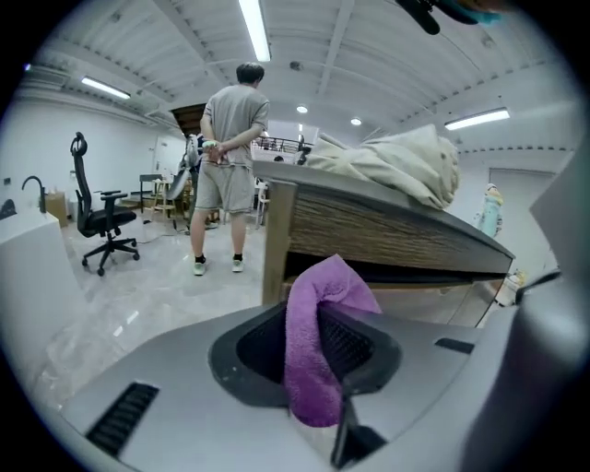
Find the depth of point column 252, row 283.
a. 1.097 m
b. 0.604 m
a. 1.097 m
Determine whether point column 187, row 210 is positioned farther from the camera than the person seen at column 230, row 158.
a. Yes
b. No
a. Yes
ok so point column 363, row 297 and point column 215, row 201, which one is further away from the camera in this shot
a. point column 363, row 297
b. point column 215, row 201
b. point column 215, row 201
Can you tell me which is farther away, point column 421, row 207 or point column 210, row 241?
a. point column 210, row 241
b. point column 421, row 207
a. point column 210, row 241
